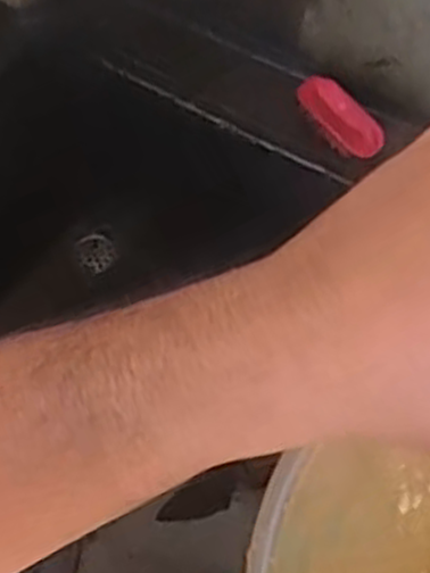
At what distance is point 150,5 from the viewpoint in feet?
3.963

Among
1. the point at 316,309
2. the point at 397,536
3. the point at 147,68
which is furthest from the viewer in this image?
the point at 147,68

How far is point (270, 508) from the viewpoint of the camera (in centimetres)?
29.8

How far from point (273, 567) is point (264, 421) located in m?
0.082

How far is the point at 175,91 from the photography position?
1.183m

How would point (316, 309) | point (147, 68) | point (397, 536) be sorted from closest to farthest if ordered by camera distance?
point (316, 309) < point (397, 536) < point (147, 68)

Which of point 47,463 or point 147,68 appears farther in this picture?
point 147,68

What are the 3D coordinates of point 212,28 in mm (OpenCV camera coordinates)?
(-4, -345, 1190)

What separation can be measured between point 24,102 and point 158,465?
3.174 ft

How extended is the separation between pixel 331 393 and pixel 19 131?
3.232 feet

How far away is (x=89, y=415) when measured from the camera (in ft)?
0.811

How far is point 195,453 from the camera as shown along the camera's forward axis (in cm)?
25.0

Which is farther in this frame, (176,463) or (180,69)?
(180,69)

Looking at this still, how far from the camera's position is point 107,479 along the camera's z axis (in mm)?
251

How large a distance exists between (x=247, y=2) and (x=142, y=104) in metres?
0.187

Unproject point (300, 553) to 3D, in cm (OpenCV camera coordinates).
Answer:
(2.9, 9.1, 31.3)

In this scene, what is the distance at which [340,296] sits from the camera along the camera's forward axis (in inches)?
9.36

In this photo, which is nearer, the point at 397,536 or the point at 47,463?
the point at 47,463

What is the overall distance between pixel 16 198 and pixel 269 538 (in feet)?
3.016

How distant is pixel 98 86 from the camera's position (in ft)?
3.817

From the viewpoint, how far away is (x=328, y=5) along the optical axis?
1.087 metres

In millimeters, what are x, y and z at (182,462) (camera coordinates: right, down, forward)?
(-9, 49, 253)

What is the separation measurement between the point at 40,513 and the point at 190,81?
1034 mm
